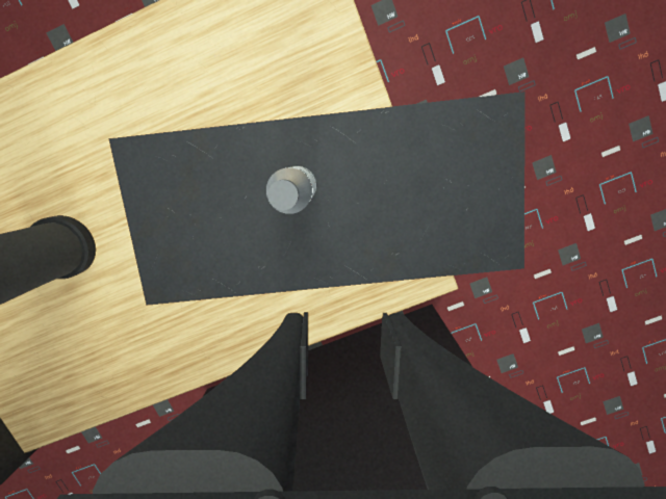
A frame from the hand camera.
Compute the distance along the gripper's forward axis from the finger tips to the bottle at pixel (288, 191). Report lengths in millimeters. ~262 mm
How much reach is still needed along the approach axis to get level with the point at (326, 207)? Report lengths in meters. ~0.422 m
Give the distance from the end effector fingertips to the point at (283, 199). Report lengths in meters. ~0.267 m
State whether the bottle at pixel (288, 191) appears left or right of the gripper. Left
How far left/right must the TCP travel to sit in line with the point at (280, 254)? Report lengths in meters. Left 0.066 m
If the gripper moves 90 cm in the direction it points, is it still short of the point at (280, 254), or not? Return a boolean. False
